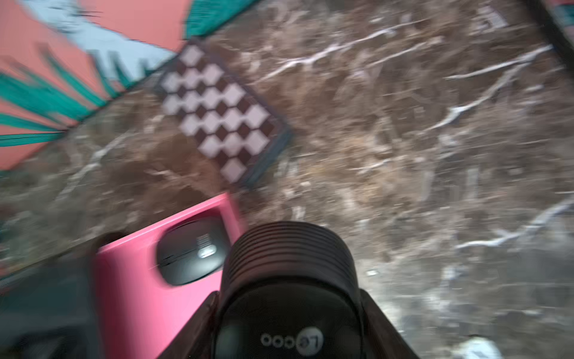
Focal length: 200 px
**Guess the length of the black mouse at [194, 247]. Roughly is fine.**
8 cm.

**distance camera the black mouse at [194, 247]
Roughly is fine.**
21 cm.

